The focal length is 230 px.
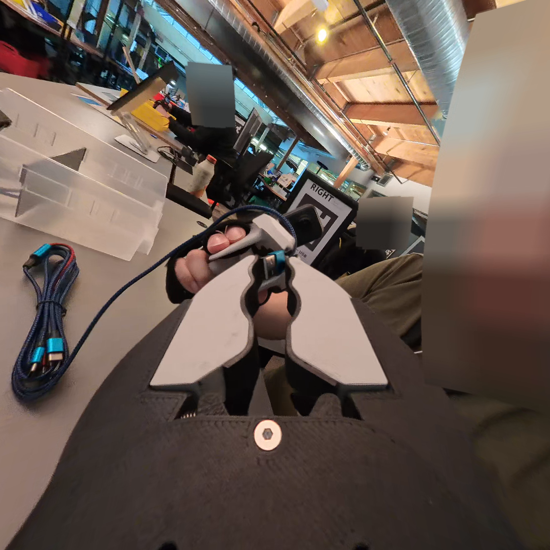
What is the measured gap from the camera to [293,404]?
14.77 inches

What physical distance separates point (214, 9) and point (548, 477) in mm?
7071

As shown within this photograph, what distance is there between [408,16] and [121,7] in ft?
18.427

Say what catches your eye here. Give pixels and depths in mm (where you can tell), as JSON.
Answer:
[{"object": "USB plug", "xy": [272, 264], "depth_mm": 134}, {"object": "single blue braided cable", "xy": [125, 285]}, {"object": "grey table", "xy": [33, 422], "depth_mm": 163}, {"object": "clear plastic bin", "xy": [89, 205]}]

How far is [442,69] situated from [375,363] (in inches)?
133.92

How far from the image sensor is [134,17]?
463.6 cm

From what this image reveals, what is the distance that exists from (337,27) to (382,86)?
133.8 cm

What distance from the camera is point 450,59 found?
215.5cm

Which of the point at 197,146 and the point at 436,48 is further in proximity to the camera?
the point at 436,48

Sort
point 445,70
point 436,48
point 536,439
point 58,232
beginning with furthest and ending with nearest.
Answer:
1. point 445,70
2. point 436,48
3. point 58,232
4. point 536,439

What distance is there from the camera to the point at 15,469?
143mm

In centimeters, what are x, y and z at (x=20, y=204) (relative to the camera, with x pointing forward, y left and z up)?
(28.1, 30.9, 8.6)

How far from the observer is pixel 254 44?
15.600 ft

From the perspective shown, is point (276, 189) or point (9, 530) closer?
point (9, 530)

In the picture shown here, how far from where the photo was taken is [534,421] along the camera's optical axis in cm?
22.2

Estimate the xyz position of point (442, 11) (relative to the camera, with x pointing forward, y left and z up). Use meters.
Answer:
(1.882, -1.364, 2.149)

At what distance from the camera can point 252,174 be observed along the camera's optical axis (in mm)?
2211

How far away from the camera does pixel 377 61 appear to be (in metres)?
3.677
